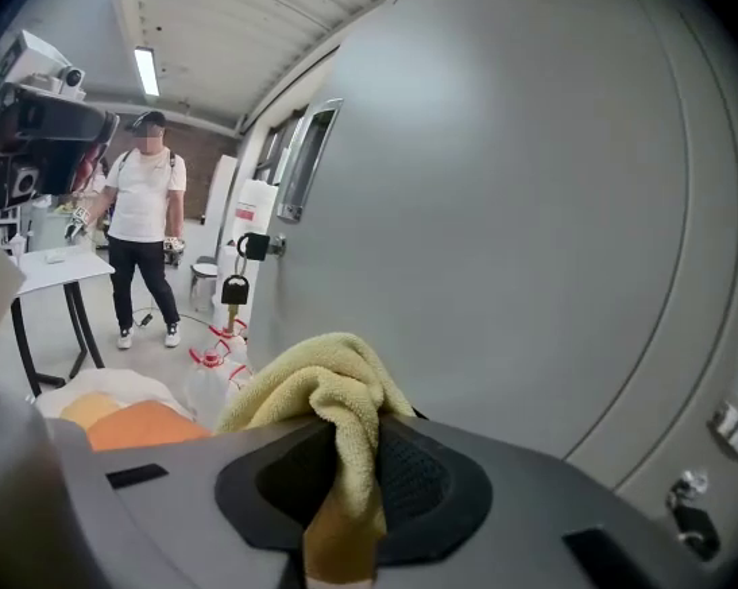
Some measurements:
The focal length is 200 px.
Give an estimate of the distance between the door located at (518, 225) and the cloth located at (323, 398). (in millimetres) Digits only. 110
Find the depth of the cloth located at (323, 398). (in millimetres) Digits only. 84
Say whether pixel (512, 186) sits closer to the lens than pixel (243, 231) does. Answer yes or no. yes
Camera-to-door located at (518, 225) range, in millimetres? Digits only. 69
